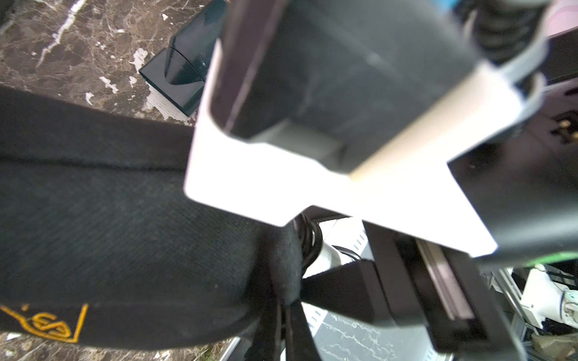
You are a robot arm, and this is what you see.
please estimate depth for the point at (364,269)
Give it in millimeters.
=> About 80 mm
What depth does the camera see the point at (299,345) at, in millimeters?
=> About 61 mm
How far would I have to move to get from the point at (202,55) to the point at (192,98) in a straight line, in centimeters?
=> About 4.4 cm
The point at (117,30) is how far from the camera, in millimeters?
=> About 236 mm
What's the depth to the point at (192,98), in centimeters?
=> About 22.7 cm
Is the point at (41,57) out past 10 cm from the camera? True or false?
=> True
